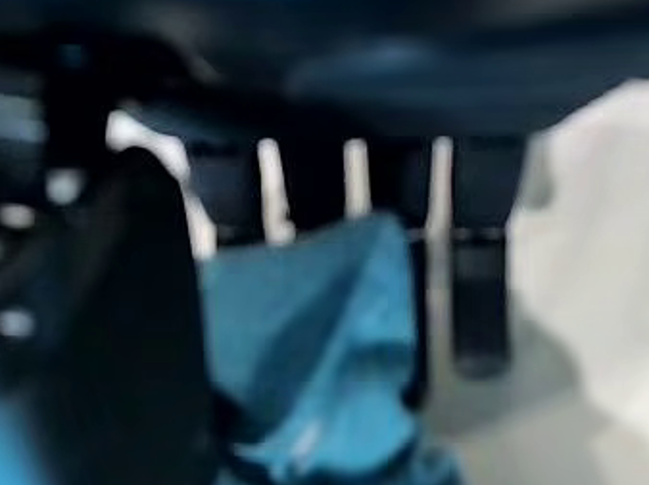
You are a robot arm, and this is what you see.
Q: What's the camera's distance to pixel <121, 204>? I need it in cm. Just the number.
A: 7.1
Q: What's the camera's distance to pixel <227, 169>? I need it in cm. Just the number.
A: 12.8
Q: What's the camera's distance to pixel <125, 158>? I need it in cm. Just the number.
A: 7.2
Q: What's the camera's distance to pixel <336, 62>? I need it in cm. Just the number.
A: 6.2
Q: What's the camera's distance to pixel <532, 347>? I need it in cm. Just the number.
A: 22.8
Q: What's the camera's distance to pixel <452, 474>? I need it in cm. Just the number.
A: 14.9
